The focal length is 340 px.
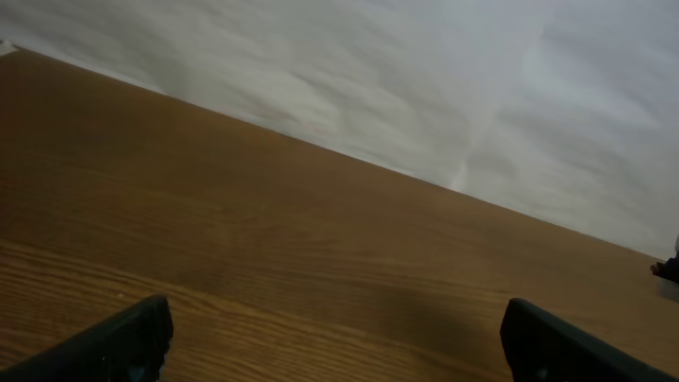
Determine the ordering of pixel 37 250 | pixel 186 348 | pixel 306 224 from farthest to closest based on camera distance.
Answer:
pixel 306 224
pixel 37 250
pixel 186 348

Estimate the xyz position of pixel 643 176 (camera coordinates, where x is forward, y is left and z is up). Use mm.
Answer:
(652, -596, 29)

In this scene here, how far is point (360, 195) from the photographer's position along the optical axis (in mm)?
542

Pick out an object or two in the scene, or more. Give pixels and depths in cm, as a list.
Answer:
- pale wall [371, 74]: 58.8 cm

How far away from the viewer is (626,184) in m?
0.662

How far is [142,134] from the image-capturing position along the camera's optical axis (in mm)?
486

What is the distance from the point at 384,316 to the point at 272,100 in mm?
432

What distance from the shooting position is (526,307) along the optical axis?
0.278 ft

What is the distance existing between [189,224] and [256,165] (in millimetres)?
176

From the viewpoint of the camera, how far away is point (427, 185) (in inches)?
26.44

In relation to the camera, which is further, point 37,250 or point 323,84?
point 323,84

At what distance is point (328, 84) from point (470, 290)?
0.398 meters

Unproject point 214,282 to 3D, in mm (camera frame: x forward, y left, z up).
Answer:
(310, 106, -82)

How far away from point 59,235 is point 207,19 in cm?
41.1

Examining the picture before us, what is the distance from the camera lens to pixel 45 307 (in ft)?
0.802

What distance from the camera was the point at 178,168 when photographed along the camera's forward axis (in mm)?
445

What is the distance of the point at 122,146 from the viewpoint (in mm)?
443

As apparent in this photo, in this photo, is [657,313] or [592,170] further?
[592,170]
